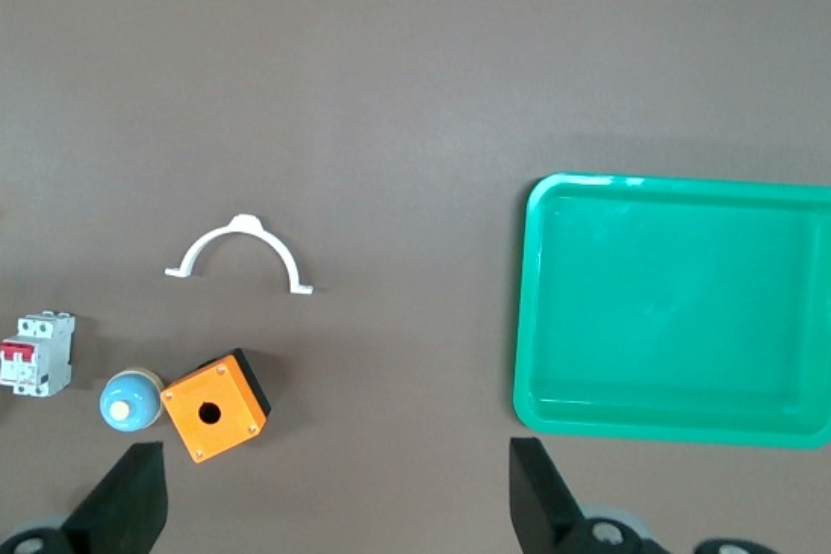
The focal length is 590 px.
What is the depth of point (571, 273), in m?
0.604
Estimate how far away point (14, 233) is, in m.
0.617
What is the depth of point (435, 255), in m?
0.607
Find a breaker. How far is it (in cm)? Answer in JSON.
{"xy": [34, 356], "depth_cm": 55.5}
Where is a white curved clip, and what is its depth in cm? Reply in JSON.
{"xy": [242, 223], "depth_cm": 59.7}
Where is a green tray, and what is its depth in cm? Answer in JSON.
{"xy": [690, 303], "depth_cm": 60.1}
